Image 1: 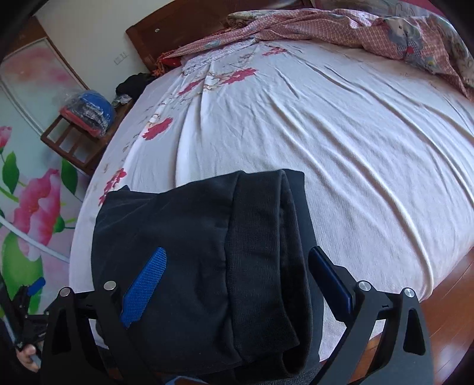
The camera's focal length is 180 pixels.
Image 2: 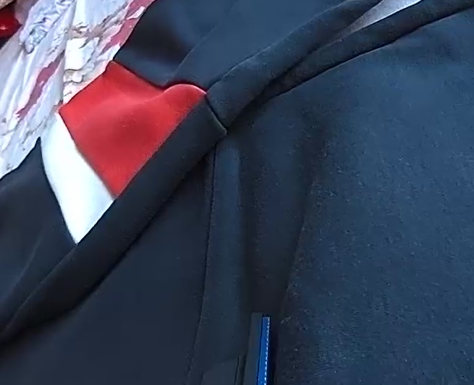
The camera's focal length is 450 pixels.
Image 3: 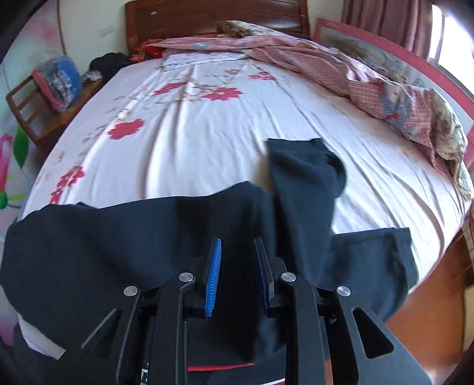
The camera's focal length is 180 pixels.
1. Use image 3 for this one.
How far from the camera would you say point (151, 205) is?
21.4 centimetres
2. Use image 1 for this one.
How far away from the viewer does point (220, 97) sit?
40.2 centimetres
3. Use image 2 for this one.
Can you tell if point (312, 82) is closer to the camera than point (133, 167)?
yes
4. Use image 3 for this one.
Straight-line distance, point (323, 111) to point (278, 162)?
26.8 centimetres
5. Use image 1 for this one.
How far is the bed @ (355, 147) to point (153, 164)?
36.2 centimetres
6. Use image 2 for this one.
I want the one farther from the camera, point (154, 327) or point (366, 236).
point (154, 327)
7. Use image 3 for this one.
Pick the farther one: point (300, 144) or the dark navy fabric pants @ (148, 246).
point (300, 144)
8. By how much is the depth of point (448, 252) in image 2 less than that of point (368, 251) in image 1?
3.8 centimetres
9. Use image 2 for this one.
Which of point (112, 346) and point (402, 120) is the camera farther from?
point (112, 346)
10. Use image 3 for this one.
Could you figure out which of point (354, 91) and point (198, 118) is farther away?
point (354, 91)
